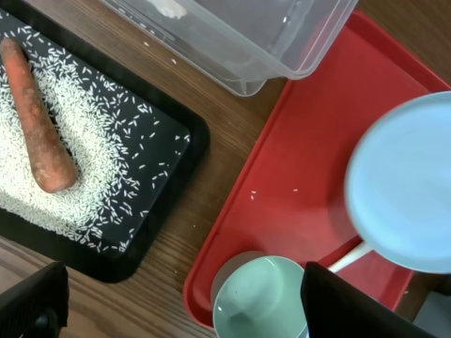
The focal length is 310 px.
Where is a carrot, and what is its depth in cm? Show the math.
Position in the image: (52, 163)
Endpoints: (0, 54), (63, 189)
Size in pixels = √((63 - 0)² + (189 - 54)²) = 149 px
Physical size ≈ 13.3 cm
Distance = focal length × physical size / size in pixels = 310 × 13.3 / 149 = 27.7 cm
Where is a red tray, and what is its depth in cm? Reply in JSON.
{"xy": [286, 221], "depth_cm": 37.5}
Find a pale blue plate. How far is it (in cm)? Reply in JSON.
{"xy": [417, 168], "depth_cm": 32.5}
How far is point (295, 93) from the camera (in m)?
0.359
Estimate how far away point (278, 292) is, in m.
0.379
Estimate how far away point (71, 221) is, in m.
0.316
